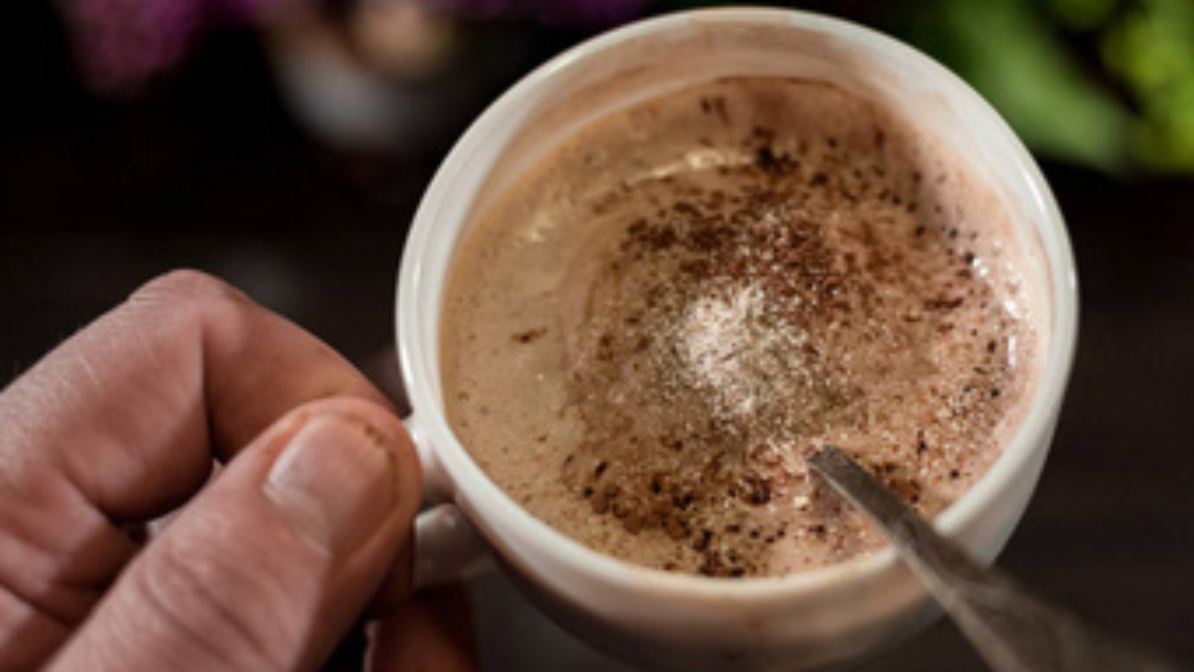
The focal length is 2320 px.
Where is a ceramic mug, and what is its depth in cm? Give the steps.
Position in the image: (663, 596)
Edges: (663, 666), (775, 15)
Apparent span = √((775 − 663)² + (666 − 15)²) = 661 px
Actual span ≈ 8.9 cm
Distance = focal length × actual span ÷ apparent span = 2320 × 8.9 ÷ 661 = 31.2 cm
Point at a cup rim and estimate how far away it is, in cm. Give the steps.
Position in the image: (691, 582)
Edges: (404, 351), (1076, 281)
Apparent span = √((1076 − 404)² + (351 − 281)²) = 676 px
Actual span ≈ 8.8 cm
Distance = focal length × actual span ÷ apparent span = 2320 × 8.8 ÷ 676 = 30.2 cm
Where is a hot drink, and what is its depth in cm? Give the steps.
Position in the image: (737, 323)
Edges: (449, 372), (1017, 281)
Apparent span = √((1017 − 449)² + (372 − 281)²) = 575 px
Actual span ≈ 8.2 cm
Distance = focal length × actual span ÷ apparent span = 2320 × 8.2 ÷ 575 = 33.1 cm
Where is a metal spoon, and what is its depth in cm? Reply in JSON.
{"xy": [1034, 642], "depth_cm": 27.0}
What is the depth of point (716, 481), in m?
0.32
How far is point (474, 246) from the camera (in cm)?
34.5
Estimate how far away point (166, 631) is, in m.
0.30
